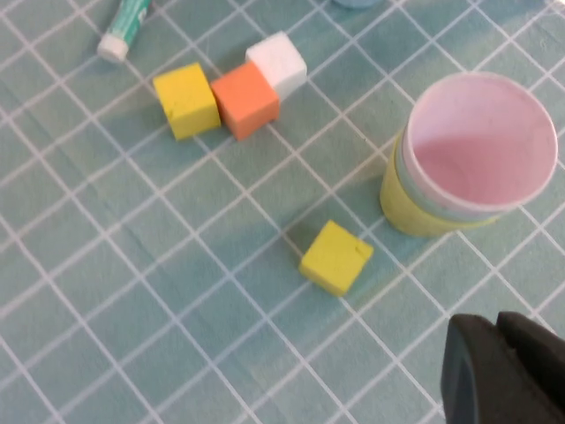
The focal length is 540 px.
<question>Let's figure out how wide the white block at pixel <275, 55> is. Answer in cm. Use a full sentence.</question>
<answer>A grasp on the white block at pixel <275, 55> requires a jaw opening of about 4.1 cm.</answer>
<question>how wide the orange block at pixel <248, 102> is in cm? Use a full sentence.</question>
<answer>For the orange block at pixel <248, 102>, the width is 3.9 cm.</answer>
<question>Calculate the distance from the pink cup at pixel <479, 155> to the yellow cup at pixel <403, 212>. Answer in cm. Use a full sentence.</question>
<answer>As the crow flies, the pink cup at pixel <479, 155> to the yellow cup at pixel <403, 212> is 6.1 cm.</answer>
